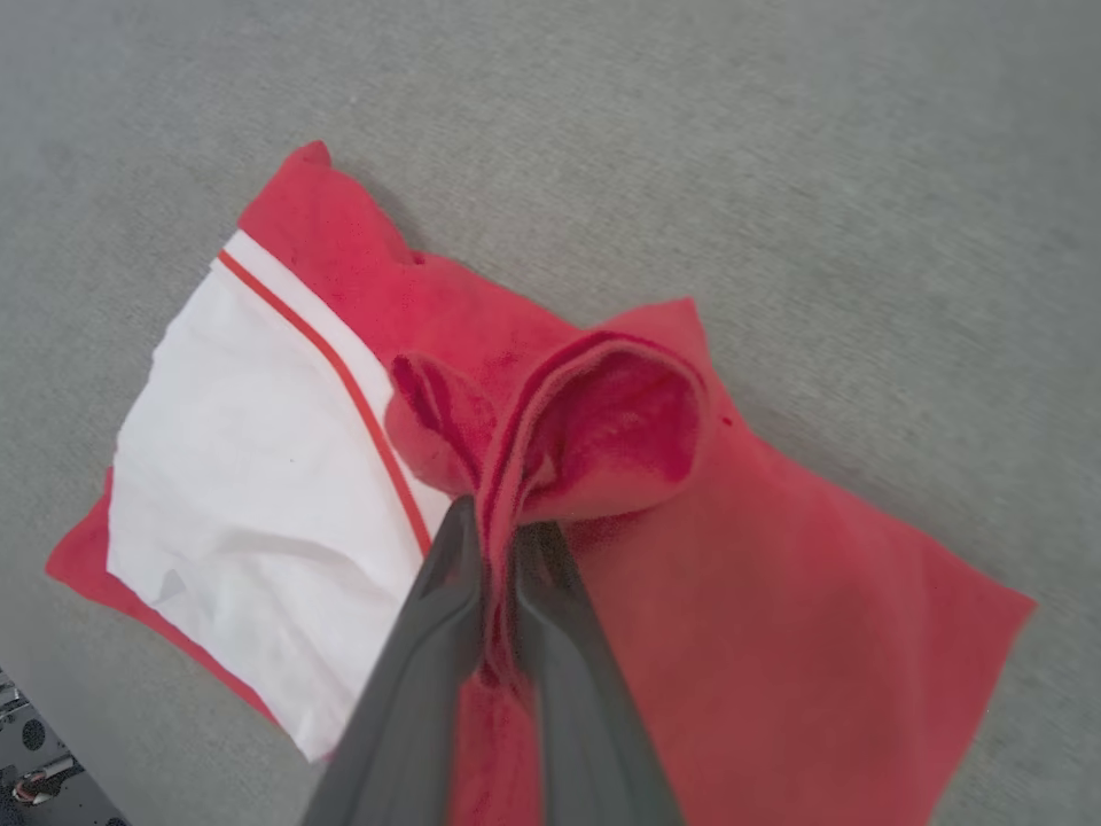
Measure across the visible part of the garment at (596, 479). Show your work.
True size ≈ 27.5 cm
Edge pixels: (265, 188), (943, 784)
Apparent size = sqrt((943 - 265)^2 + (784 - 188)^2) = 903 px
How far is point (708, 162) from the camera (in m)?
0.192
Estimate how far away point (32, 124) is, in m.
0.269
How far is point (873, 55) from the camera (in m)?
0.194
